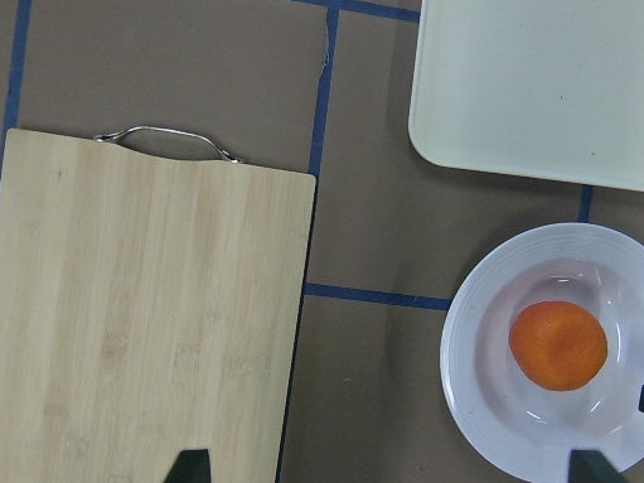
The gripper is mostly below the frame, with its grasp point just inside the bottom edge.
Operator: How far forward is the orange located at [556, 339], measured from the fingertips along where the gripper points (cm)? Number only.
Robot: 29.2
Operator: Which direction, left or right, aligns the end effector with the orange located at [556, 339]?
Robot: right
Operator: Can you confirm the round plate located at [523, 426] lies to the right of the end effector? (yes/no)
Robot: yes
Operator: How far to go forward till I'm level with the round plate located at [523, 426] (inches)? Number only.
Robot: 13.0
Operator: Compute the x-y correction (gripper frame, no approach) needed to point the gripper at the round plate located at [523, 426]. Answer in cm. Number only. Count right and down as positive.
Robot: 14.7, 12.2
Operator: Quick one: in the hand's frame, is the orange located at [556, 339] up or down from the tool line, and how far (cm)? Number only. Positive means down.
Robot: 3.7
